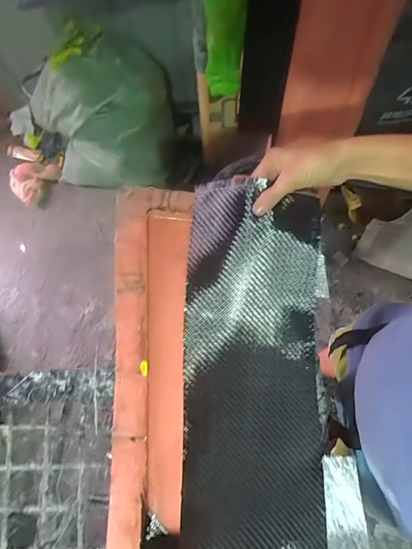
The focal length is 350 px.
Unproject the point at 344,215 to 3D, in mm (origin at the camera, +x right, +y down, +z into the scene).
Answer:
(539, -230, 1377)

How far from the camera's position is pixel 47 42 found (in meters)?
1.144

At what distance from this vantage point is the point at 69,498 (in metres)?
0.495

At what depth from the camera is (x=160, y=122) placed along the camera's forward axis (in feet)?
4.145

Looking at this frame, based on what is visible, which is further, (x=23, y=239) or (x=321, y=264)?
(x=23, y=239)

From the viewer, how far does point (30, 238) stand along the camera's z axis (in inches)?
57.70

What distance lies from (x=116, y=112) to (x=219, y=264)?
870 mm

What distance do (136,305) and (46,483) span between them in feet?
0.937

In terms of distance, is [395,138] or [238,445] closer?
[395,138]

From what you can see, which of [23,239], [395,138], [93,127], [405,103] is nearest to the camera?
[395,138]

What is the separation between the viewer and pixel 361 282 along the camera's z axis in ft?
4.399

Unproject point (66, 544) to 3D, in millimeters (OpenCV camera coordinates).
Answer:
(-193, 374, 488)

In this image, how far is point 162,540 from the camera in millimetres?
420

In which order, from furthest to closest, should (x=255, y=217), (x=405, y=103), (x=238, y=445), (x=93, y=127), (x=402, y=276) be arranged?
(x=402, y=276), (x=93, y=127), (x=405, y=103), (x=238, y=445), (x=255, y=217)

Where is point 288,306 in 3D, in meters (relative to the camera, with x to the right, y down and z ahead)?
(0.115, 0.045, 0.491)

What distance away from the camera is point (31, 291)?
1.379 metres

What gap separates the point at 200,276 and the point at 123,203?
17.3 centimetres

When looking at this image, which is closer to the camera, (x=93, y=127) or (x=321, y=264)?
(x=321, y=264)

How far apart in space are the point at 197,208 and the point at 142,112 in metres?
0.849

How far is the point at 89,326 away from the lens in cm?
134.2

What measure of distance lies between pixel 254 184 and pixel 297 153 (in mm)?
61

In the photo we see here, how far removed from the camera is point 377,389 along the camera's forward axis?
37.2 centimetres

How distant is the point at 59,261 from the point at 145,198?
1.040m
